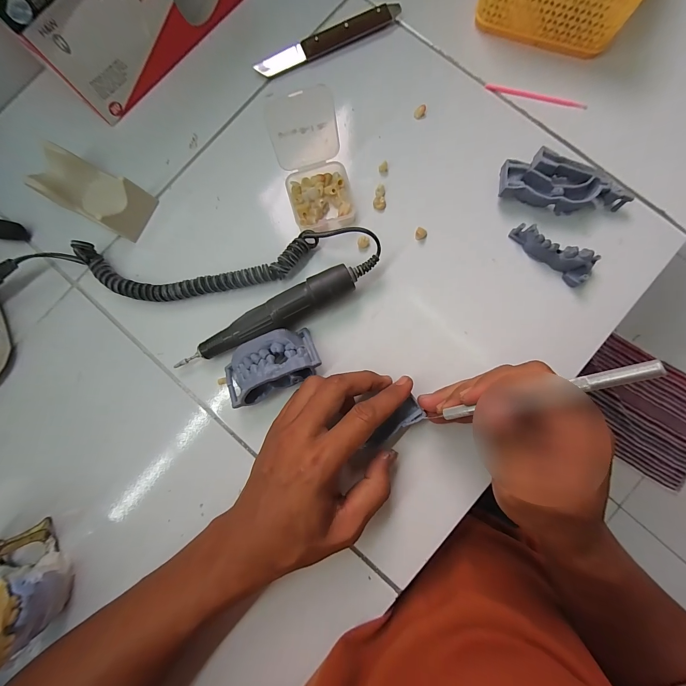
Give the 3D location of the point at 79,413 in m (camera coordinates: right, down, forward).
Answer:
(-0.316, 0.084, 0.360)

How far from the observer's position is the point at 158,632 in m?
0.195

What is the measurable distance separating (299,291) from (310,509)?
0.162 meters

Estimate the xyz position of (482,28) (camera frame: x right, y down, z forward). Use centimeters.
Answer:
(13.6, -30.5, 29.1)

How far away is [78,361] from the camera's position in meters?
0.329

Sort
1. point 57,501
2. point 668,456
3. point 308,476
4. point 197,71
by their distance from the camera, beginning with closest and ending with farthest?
1. point 308,476
2. point 197,71
3. point 57,501
4. point 668,456

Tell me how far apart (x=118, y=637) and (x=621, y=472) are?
4.191ft

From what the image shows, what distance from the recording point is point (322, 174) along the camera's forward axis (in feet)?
0.911

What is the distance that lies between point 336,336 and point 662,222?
0.312 m

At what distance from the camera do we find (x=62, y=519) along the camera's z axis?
25.9 centimetres

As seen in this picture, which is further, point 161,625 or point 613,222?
point 613,222

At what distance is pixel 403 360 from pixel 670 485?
1.227 metres

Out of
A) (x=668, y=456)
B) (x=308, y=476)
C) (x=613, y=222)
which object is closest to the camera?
(x=308, y=476)

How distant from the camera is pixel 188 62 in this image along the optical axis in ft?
0.988

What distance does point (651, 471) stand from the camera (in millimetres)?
929

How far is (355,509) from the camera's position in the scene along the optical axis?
0.213m

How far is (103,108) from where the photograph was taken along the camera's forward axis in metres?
0.278

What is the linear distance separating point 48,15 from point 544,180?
39.9cm

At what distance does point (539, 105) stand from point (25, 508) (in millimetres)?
716

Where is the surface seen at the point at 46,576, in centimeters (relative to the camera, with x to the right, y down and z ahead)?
(-22.5, 17.7, 22.8)

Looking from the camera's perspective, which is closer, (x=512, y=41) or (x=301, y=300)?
(x=301, y=300)

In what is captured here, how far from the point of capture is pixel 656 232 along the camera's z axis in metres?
0.270

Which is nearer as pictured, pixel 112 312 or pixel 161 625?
pixel 161 625
